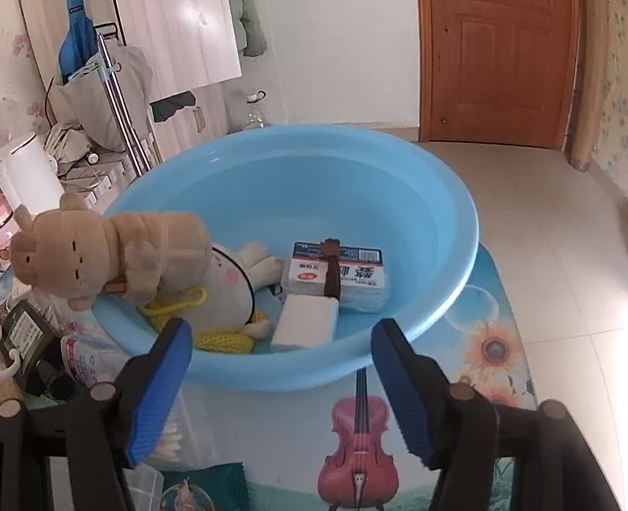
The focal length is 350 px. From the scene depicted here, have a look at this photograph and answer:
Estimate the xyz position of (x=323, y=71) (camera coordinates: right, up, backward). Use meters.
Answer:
(0.060, 0.858, -1.447)

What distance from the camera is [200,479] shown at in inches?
6.35

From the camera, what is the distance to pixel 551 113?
1401mm

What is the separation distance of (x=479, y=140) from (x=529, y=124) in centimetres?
31.9

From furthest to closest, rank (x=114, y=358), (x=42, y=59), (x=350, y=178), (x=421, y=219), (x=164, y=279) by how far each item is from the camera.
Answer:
(x=42, y=59)
(x=350, y=178)
(x=421, y=219)
(x=114, y=358)
(x=164, y=279)

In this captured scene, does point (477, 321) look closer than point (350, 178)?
Yes

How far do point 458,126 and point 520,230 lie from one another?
0.716 metres

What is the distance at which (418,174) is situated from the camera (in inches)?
9.84

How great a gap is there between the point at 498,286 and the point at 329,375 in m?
0.209

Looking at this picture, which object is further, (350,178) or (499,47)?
(499,47)

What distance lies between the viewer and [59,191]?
595 mm

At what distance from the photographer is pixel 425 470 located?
167 millimetres

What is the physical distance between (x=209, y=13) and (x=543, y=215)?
1.421 m

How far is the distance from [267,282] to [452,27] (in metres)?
1.563

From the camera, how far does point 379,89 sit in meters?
1.489

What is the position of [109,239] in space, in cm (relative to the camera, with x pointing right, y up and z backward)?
(-9.7, 0.6, -14.3)

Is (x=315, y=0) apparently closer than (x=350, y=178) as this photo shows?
No

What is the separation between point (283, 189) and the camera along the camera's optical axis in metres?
0.317

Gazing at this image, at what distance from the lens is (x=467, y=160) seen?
1.490 m

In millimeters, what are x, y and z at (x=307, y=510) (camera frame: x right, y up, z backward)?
(0, -144, -155)

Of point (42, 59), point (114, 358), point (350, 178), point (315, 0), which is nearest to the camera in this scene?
point (114, 358)

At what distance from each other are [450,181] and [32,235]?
0.248 meters

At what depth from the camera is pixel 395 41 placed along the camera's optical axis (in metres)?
1.312
